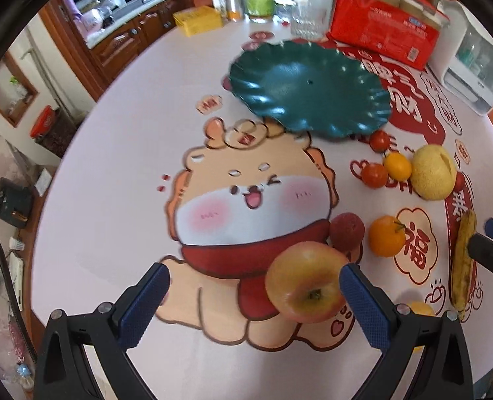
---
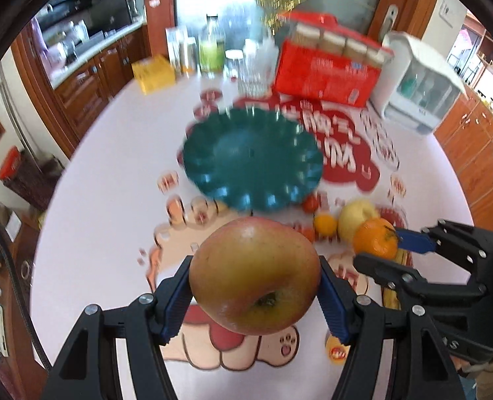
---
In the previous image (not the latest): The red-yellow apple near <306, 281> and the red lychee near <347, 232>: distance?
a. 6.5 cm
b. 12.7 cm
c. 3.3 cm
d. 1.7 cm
a
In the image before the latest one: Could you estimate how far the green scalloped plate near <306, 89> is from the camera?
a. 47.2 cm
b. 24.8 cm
b
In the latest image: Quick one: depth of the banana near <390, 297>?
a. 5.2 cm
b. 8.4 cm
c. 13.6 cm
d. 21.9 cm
d
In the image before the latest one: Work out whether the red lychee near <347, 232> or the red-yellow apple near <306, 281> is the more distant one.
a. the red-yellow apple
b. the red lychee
b
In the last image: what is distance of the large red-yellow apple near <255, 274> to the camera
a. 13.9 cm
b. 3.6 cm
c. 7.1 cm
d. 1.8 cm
c
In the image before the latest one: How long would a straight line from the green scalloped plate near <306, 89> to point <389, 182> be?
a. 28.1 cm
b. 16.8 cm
b
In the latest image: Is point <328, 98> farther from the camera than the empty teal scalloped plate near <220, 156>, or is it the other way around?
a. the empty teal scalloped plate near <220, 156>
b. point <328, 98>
b
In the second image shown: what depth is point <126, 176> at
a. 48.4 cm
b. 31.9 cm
b
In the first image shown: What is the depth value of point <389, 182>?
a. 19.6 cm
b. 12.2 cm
a
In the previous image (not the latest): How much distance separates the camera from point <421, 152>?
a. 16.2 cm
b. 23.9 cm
a
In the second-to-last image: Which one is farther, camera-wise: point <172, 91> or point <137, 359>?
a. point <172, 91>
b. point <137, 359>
a
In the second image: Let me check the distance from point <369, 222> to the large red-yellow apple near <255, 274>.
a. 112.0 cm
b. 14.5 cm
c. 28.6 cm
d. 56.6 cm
b
